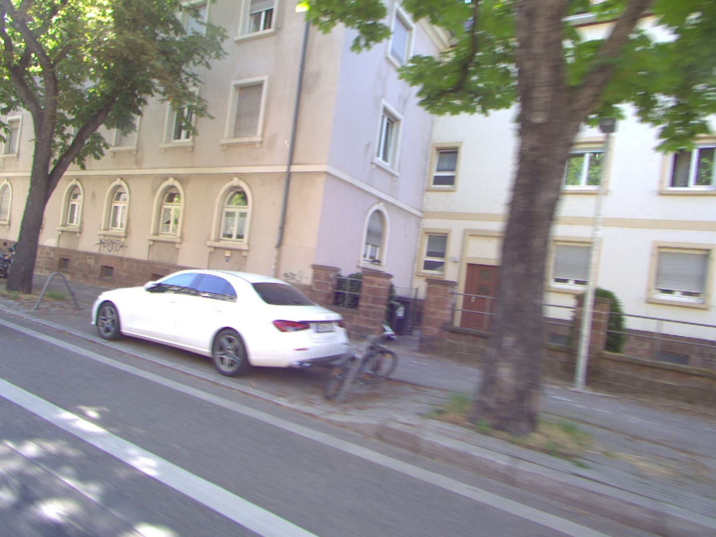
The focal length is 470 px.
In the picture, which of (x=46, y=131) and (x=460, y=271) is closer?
(x=46, y=131)

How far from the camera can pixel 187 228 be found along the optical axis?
14.9 m

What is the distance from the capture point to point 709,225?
42.2 feet

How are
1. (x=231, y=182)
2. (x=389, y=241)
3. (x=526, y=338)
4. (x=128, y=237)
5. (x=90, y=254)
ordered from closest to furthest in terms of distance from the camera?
(x=526, y=338)
(x=231, y=182)
(x=389, y=241)
(x=128, y=237)
(x=90, y=254)

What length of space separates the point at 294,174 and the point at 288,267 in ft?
7.95

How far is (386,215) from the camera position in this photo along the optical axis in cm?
1503

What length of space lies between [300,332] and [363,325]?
4724 mm

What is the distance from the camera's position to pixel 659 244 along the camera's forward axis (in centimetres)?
1342

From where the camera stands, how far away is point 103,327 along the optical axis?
8.37 meters

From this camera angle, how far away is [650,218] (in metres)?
13.6

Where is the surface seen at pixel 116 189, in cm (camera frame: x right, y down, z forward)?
(-886, -278, 1730)

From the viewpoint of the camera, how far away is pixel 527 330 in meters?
5.06

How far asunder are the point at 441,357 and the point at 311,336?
13.8ft

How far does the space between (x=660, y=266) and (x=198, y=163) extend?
14014mm

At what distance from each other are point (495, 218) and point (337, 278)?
21.6ft

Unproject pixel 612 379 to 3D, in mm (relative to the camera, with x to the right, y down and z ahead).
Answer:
(4501, 1898, 8372)

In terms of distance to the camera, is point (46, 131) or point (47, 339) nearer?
point (47, 339)

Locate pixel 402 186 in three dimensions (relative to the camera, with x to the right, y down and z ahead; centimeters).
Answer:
(148, -261, 1585)

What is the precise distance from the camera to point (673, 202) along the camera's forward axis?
13362 mm

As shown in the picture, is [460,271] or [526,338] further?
[460,271]

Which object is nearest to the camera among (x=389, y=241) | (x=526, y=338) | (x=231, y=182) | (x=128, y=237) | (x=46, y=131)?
(x=526, y=338)

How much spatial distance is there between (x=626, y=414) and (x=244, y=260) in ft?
32.9

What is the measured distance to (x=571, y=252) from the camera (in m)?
14.7
